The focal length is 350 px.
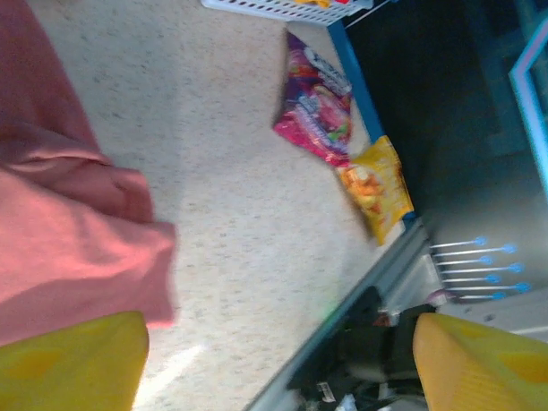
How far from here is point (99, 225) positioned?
0.236m

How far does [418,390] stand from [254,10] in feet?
1.463

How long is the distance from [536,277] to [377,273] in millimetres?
269

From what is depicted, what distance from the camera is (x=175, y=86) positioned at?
33.7 centimetres

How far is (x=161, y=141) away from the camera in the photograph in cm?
31.6

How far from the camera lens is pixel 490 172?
1.768ft

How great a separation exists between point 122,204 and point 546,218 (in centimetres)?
57.7

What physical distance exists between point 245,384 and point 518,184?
19.05 inches

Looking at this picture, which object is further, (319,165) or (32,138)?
(319,165)

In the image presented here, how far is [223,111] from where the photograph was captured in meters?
0.373

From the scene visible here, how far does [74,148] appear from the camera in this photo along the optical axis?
24.6cm

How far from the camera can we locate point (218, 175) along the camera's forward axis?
1.160 ft

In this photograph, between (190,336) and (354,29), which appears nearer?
(190,336)

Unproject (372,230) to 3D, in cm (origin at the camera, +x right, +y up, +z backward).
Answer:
(14.8, -3.8, -52.7)

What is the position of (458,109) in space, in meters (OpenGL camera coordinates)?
(0.287, 0.149, -0.536)

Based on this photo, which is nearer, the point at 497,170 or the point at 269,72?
the point at 269,72

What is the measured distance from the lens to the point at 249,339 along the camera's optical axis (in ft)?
1.119

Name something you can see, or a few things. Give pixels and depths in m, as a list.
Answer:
- purple snack packet (316, 106): 0.432 m
- pink cloth (60, 231): 0.223 m
